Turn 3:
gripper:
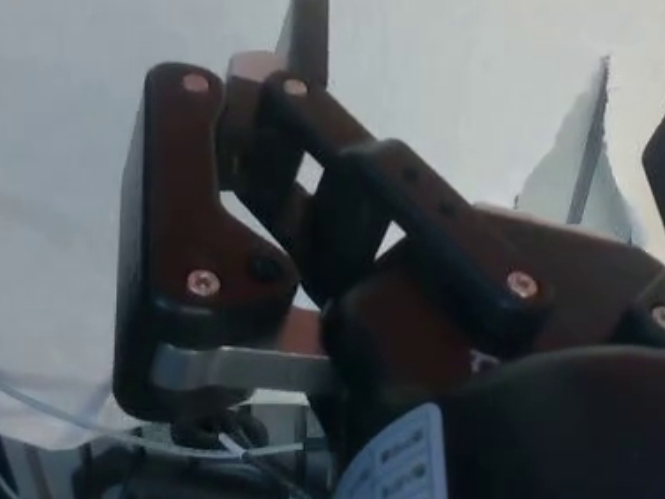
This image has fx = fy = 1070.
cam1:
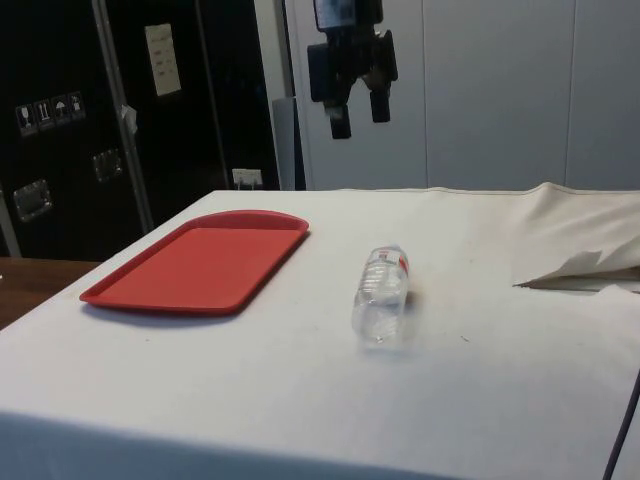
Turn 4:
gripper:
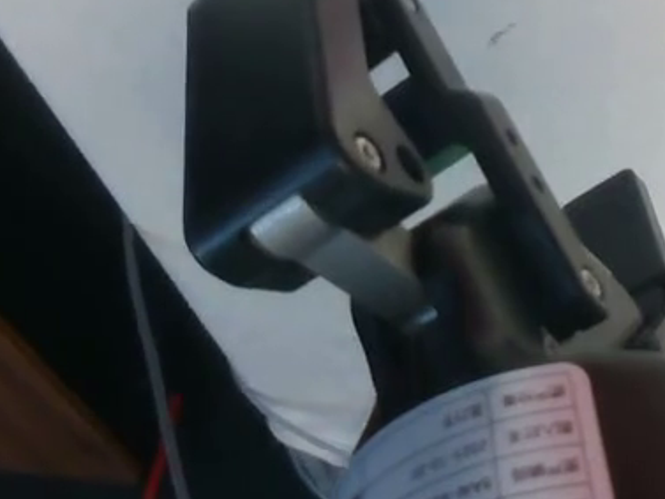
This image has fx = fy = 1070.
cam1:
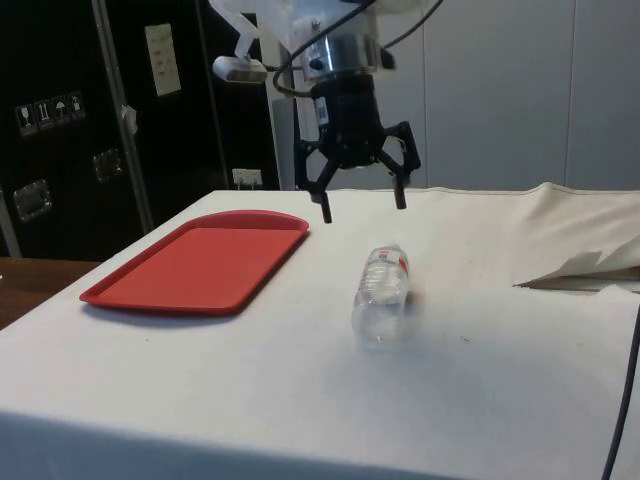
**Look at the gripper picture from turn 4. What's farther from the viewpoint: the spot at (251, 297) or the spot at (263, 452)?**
The spot at (263, 452) lies farther out.

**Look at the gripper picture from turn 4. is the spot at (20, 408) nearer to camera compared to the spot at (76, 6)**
no

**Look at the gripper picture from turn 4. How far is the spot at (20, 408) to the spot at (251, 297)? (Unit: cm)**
About 38.3 centimetres apart.

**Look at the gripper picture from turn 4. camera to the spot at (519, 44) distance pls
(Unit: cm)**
43.0 centimetres or so.

